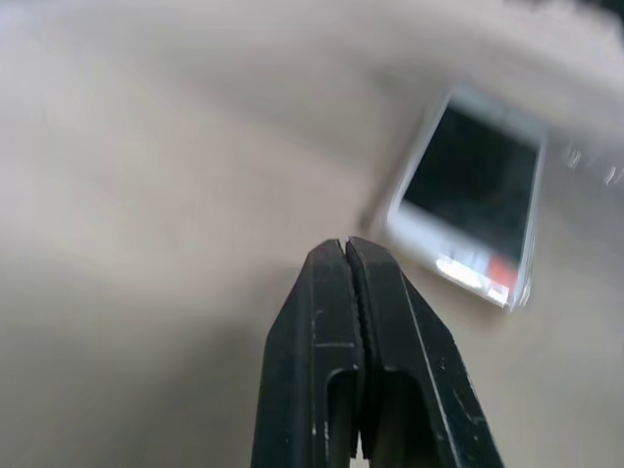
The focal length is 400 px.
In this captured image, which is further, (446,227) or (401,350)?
(446,227)

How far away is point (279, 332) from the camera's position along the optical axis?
0.211ft

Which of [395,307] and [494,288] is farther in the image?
[494,288]

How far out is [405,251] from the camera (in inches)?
4.98

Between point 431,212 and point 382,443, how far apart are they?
0.09 metres

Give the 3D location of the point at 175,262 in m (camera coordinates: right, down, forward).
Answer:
(-0.035, 0.007, 0.101)

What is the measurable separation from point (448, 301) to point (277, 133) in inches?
3.31

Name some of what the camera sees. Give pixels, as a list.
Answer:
- phone (471,200)

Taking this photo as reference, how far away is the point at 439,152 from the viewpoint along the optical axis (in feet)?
0.55

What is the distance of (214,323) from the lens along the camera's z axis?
89 millimetres

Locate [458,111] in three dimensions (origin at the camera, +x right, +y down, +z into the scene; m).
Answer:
(0.072, -0.060, 0.194)

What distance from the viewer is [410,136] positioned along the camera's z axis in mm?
173

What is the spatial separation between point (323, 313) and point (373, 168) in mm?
96

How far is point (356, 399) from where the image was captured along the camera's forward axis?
60 millimetres

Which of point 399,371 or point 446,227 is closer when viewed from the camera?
point 399,371

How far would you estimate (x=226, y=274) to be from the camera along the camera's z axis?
0.10 metres

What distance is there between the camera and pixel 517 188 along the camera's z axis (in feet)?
0.55
